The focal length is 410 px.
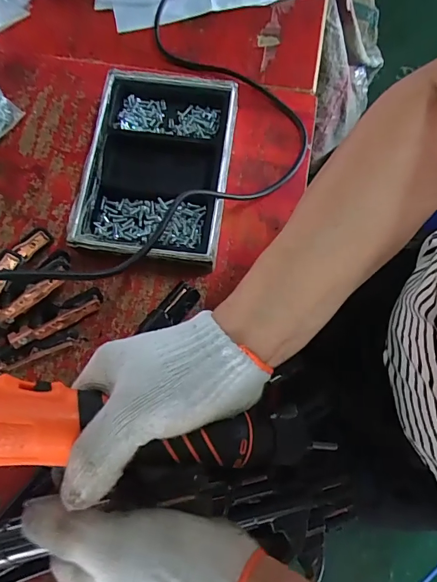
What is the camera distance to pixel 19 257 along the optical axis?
1.368ft

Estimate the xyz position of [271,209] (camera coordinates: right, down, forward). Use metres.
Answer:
(0.062, -0.096, 0.481)

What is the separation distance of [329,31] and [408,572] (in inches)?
49.80

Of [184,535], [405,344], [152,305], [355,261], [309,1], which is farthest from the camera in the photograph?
[309,1]

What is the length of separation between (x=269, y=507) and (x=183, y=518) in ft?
0.500

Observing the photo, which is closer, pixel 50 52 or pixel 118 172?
pixel 118 172

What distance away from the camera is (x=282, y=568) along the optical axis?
0.251 metres

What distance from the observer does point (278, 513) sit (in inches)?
14.23

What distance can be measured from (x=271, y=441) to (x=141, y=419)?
0.124m

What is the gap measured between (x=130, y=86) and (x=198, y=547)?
18.57 inches

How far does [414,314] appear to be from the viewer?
0.379 metres

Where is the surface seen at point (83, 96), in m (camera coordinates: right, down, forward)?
(-0.170, -0.245, 0.517)

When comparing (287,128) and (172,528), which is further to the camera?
(287,128)

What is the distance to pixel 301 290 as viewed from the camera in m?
0.256

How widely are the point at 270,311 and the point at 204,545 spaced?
13.3cm

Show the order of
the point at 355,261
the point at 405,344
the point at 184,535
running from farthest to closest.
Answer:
the point at 405,344
the point at 355,261
the point at 184,535

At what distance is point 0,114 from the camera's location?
50.2cm

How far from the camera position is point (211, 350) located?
0.233 metres

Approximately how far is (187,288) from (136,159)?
16.3 cm

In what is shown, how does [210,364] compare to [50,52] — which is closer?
[210,364]

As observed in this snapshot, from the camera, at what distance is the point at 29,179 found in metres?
0.492

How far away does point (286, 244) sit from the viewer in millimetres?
265

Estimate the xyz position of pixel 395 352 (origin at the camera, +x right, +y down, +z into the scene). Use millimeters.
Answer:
(182, 64, 425)
